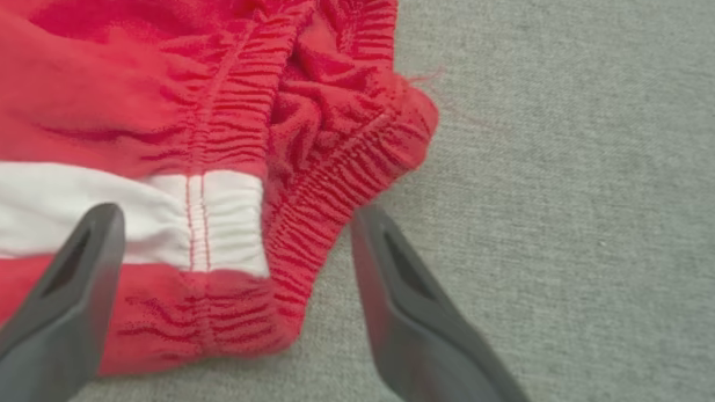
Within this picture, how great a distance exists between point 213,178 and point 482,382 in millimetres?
71

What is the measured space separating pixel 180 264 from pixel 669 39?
0.206 meters

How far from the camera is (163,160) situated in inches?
4.99

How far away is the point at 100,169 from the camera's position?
0.419 feet

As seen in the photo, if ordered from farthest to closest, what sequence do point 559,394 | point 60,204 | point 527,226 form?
point 527,226 > point 559,394 > point 60,204

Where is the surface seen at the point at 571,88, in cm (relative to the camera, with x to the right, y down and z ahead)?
(6.9, -3.8, 21.0)

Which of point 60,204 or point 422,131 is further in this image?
point 422,131

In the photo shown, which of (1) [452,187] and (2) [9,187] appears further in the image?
(1) [452,187]

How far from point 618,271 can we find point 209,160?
112 millimetres

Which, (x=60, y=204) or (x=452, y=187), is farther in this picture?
(x=452, y=187)

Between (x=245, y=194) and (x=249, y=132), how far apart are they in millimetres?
16

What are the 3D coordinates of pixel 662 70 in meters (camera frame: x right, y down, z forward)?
(0.104, -0.046, 0.226)

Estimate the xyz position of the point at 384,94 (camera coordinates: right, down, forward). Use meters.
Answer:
(0.006, -0.027, 0.149)

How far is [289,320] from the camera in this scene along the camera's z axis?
0.448ft

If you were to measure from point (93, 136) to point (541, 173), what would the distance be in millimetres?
129

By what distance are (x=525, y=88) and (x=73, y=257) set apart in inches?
6.42

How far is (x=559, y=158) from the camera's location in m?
0.190

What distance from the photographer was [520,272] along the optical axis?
0.538 ft

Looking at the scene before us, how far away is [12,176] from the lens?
12.7 cm

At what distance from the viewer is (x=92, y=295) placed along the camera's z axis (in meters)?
0.080

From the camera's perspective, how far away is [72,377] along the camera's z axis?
0.075 meters

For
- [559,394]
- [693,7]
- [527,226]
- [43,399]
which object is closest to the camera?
[43,399]

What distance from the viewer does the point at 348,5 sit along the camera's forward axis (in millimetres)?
198
